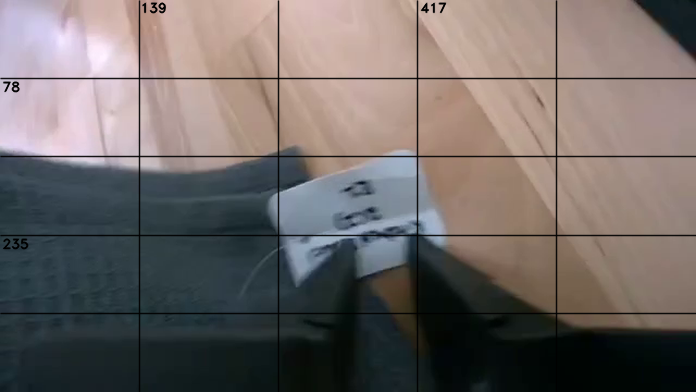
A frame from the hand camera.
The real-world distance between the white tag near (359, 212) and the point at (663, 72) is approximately 0.074m.
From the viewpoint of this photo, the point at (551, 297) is 0.072m away.
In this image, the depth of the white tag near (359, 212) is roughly 0.103m.
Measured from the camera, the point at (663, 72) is 0.069m away.
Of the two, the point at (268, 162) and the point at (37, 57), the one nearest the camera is the point at (268, 162).
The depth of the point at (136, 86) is 0.169m.
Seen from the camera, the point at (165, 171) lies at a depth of 0.145m.
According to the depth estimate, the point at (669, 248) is 0.066m from the camera.
